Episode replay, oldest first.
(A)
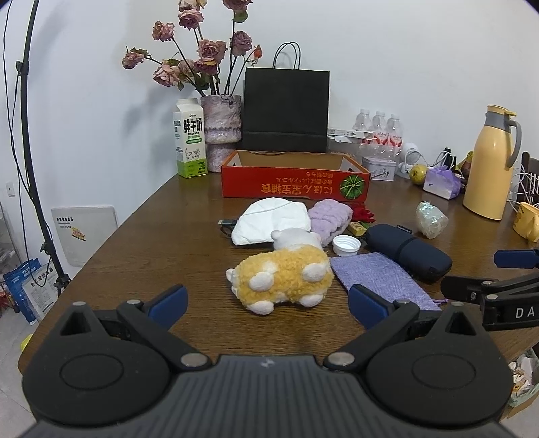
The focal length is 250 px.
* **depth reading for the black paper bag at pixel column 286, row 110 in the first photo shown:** 0.679 m
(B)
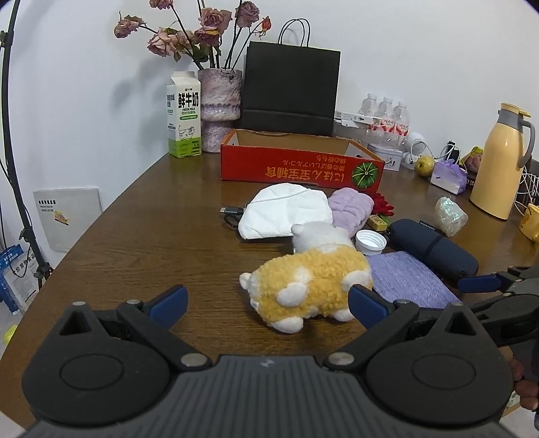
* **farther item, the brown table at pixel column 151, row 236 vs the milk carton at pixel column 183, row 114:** The milk carton
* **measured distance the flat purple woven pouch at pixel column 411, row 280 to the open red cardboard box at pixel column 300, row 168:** 0.296 m
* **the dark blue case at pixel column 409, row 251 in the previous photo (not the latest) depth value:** 0.301 m
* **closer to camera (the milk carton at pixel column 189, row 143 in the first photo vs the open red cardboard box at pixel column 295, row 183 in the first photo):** The open red cardboard box
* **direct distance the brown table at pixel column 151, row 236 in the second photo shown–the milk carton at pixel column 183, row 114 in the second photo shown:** 0.405 m
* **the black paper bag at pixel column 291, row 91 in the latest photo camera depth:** 0.605 m
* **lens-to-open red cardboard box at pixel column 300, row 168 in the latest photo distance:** 0.466 m
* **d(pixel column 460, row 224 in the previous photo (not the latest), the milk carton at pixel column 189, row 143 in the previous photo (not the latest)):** 0.737 m
